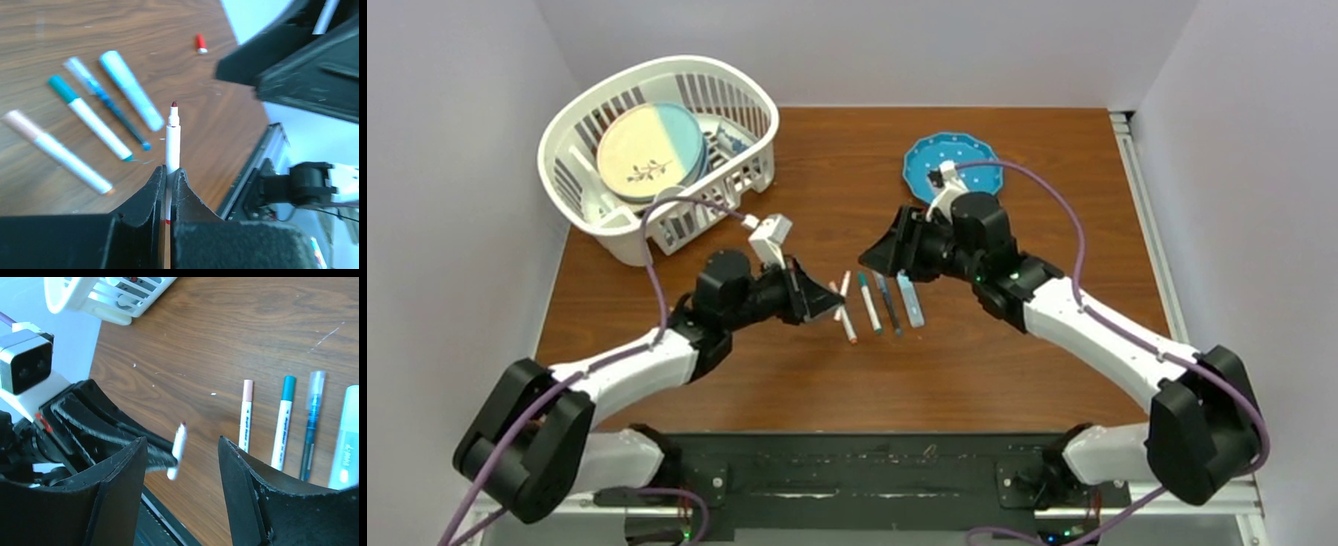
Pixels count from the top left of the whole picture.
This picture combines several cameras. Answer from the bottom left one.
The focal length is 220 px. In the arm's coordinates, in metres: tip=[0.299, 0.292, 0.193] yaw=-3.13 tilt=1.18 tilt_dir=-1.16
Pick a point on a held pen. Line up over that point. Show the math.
Held pen: at (179, 446)
Spot straight below the gripper: (276, 443)
Offset right in the image ≈ -0.044 m
Offset up in the image ≈ -0.003 m
Image right, in the arm's axes = (cos(yaw), sin(yaw)) = (cos(-3.13), sin(-3.13)) = (-1.000, -0.012)
Image up, in the arm's axes = (-sin(yaw), cos(yaw)) = (0.012, -1.000)
Move = offset right * image right + offset up * image up = -0.044 * (-1.000, -0.012) + (-0.003) * (0.012, -1.000) = (0.044, 0.004) m
Target = tip + move = (0.299, 0.292) + (0.044, 0.004) = (0.343, 0.296) m
Length of the move = sqrt(0.044^2 + 0.004^2) = 0.044 m
Lined up before the move (within 0.02 m)? 0.044 >= 0.02, so no
